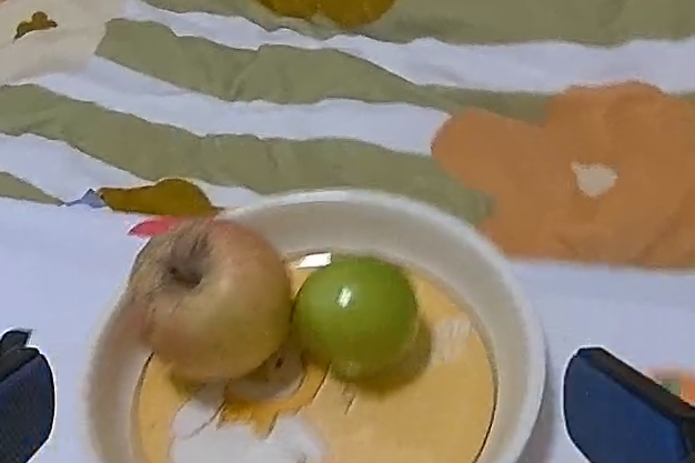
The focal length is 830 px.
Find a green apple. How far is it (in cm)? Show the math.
Pixel: (359, 302)
Edge pixels: (311, 275), (406, 353)
Span in pixels = √((406 − 311)² + (353 − 275)²) = 123 px
Physical span ≈ 5.3 cm
Distance = focal length × physical span ÷ span in pixels = 830 × 5.3 ÷ 123 = 35.8 cm
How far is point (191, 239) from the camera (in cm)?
35.6
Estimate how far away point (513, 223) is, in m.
0.656
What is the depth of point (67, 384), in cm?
39.1
